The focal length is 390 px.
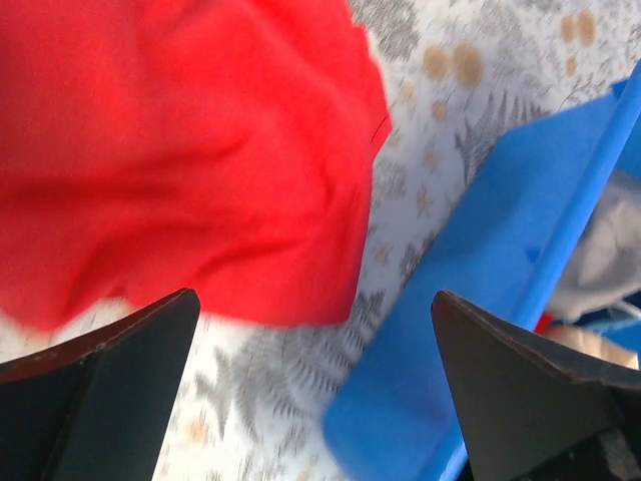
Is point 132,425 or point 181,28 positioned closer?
point 132,425

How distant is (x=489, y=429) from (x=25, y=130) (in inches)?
8.36

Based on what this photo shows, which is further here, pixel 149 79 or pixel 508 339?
pixel 149 79

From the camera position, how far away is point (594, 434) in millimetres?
62

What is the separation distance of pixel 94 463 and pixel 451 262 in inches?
10.08

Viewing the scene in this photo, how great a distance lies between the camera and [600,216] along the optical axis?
26.8cm

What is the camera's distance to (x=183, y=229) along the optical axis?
0.205 metres

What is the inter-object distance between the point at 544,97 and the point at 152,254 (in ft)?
1.373

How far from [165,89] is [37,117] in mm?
56

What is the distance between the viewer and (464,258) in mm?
281

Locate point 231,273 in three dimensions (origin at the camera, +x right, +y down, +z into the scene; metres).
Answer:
(-0.053, 0.016, 0.227)

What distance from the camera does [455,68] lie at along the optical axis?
339 mm

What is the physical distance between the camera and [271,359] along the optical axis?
26.9 cm

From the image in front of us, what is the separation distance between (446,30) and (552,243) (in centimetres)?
21.5

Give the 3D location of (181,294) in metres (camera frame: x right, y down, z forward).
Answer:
(-0.049, 0.017, 0.135)

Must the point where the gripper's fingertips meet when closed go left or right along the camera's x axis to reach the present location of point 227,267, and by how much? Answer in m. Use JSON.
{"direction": "left", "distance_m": 0.051}

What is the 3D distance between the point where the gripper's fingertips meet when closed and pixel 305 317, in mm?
118

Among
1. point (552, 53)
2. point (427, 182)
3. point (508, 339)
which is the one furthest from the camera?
point (552, 53)

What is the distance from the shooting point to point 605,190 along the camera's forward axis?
0.276 m

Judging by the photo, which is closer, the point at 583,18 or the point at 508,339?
the point at 508,339

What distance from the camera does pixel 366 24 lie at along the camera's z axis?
289 mm

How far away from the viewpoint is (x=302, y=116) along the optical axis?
0.771ft

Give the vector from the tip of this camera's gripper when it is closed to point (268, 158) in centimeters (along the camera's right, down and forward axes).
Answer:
(-2.6, -6.6, 6.3)

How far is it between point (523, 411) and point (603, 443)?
2.3 centimetres

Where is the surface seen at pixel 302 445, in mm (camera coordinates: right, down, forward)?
(-15, 148, 288)

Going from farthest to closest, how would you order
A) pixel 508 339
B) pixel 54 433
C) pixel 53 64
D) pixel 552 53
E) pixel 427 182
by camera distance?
1. pixel 552 53
2. pixel 427 182
3. pixel 53 64
4. pixel 508 339
5. pixel 54 433

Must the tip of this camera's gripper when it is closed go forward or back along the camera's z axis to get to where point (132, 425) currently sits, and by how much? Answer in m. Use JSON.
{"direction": "back", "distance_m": 0.051}
